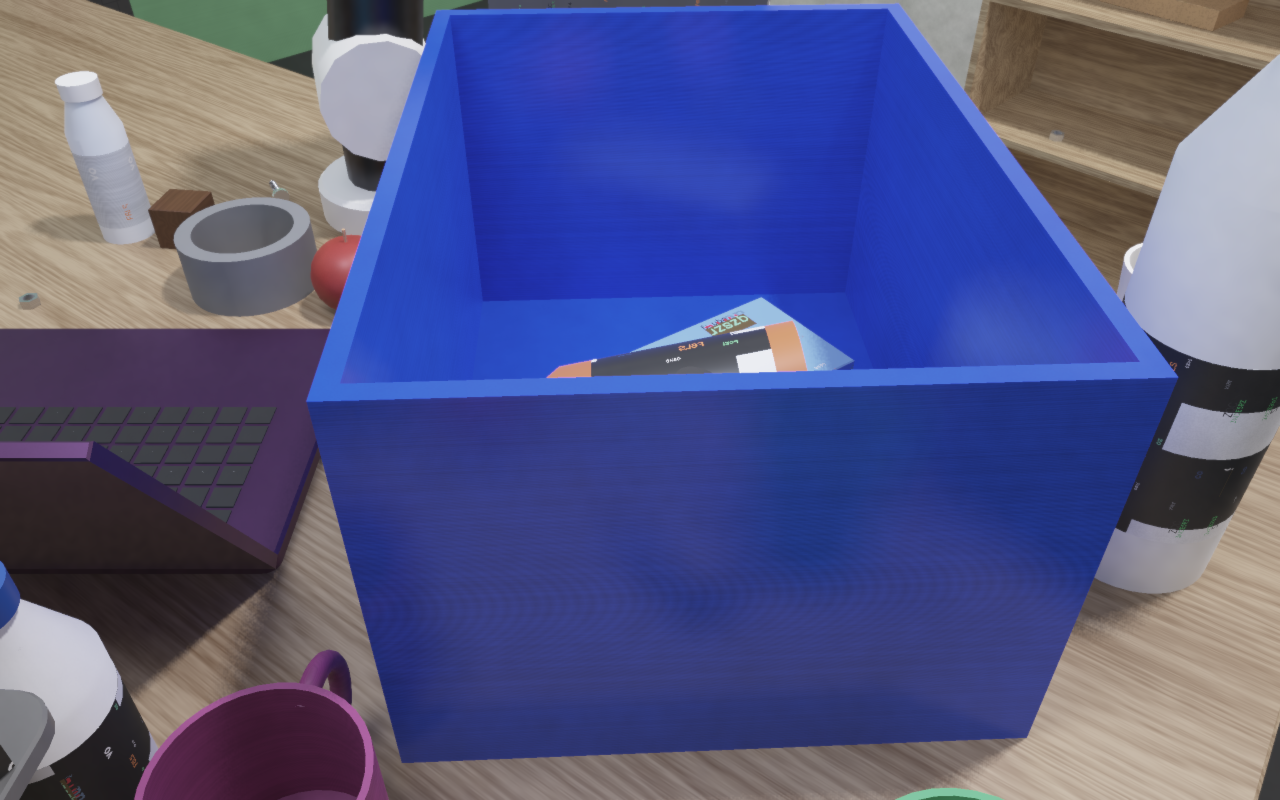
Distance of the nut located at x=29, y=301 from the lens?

77.6 cm

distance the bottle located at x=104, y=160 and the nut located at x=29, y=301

12.7 cm

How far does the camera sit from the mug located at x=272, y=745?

44.0 cm

